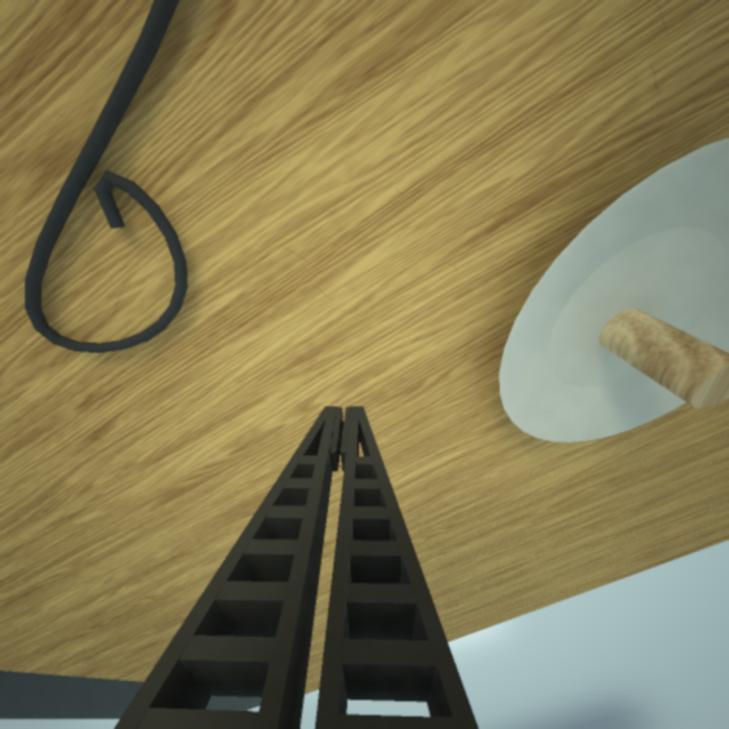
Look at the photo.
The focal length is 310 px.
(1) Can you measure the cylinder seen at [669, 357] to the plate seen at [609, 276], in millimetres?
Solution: Roughly 58 mm in a straight line.
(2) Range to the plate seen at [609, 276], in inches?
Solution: I'd say 7.6 in.
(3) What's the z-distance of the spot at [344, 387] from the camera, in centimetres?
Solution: Approximately 21.4 cm.
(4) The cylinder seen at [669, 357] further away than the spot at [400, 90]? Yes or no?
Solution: yes
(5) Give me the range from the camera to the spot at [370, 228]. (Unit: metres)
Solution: Looks like 0.157 m.
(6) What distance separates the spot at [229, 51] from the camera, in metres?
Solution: 0.113 m from the camera.
